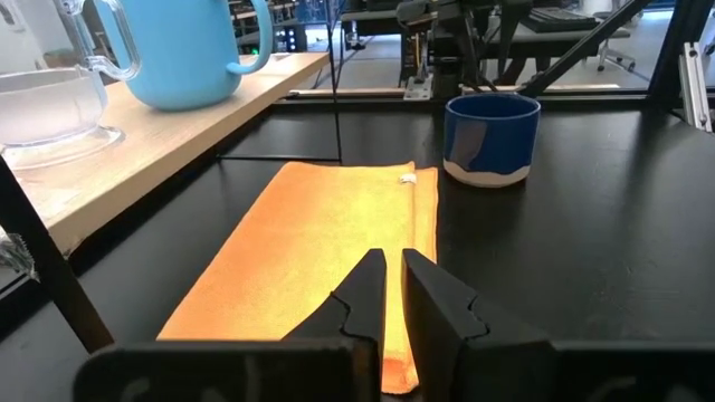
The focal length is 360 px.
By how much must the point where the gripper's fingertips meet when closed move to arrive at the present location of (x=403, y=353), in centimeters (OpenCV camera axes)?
(1.7, 7.5, 11.9)

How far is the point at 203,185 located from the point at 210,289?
228mm

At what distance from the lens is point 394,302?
10.51 inches

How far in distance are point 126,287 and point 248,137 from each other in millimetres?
363

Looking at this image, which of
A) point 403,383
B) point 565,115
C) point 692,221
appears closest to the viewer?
point 403,383

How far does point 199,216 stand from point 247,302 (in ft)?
0.588

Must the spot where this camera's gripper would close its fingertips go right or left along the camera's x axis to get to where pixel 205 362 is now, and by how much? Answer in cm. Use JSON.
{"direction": "left", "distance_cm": 2.5}

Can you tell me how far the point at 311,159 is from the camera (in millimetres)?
532

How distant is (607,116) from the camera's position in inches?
23.29

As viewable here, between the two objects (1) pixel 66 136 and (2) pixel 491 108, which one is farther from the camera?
(2) pixel 491 108

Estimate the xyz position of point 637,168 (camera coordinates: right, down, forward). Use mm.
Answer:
(339, -45, 439)

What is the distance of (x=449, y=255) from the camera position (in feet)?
1.075

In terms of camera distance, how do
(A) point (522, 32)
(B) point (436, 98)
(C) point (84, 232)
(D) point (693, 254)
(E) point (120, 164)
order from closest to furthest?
(C) point (84, 232), (E) point (120, 164), (D) point (693, 254), (B) point (436, 98), (A) point (522, 32)

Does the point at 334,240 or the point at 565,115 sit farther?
the point at 565,115

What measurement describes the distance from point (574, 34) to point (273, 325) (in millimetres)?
1111

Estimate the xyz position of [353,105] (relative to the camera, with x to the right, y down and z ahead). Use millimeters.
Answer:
(-14, -203, 739)

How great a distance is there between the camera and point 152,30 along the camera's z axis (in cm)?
22.5

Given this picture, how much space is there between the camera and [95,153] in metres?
0.198

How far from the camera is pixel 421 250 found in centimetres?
32.3

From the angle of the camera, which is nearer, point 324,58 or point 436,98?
point 324,58

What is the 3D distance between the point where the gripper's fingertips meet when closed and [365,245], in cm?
22.8

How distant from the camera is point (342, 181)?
450 mm

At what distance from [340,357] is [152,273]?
360mm

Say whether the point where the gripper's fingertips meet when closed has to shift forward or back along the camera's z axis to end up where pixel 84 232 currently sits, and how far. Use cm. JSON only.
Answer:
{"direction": "forward", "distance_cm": 4.0}

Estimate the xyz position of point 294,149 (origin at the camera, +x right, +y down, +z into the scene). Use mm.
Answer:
(-104, -87, 569)

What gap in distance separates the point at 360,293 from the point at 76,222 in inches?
5.35

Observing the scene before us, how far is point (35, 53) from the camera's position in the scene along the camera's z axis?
0.170 metres
